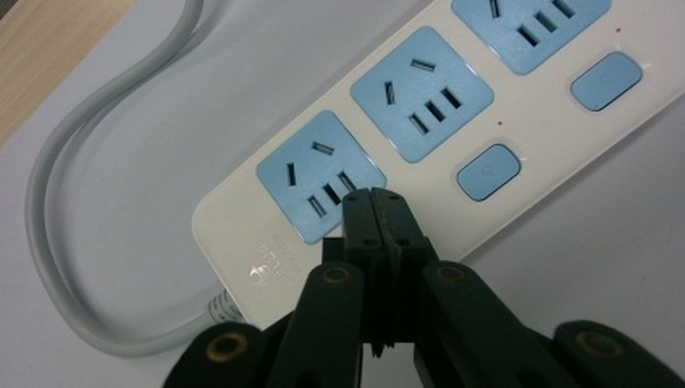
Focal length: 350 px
| the blue button @ [614, 75] width, estimated (millimetres) | 11 |
| the blue button @ [614, 75] long side (millimetres) | 18 |
| estimated 3D distance, the blue button @ [614, 75] to the power strip @ [508, 84] (millimetres) | 29 |
